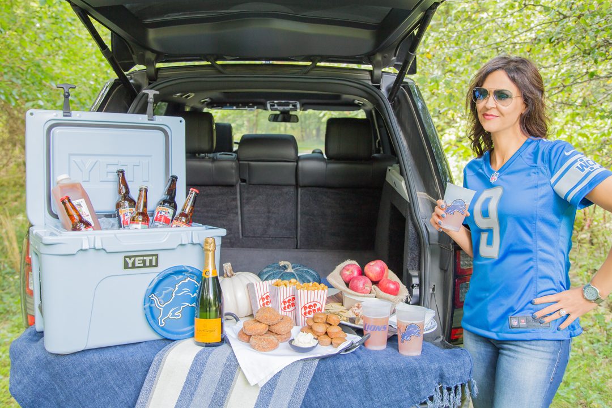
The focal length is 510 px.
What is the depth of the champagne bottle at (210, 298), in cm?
163.1
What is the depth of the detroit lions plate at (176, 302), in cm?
166.5
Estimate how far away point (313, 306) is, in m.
1.78
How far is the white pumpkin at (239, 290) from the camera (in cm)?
189.8
